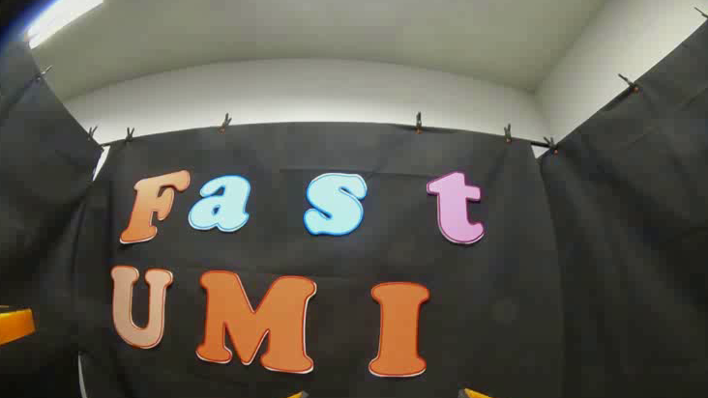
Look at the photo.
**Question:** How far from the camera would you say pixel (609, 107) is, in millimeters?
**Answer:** Estimated at 776 mm.

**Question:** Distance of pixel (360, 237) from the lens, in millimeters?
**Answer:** Roughly 902 mm.

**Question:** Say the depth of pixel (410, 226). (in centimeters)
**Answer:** I'd say 92.3 cm.

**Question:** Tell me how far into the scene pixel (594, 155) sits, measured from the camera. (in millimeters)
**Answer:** The depth is 831 mm.

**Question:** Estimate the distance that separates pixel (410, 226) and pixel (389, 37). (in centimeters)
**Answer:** ~170.9 cm

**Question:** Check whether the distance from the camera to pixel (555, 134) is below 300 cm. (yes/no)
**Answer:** Yes.

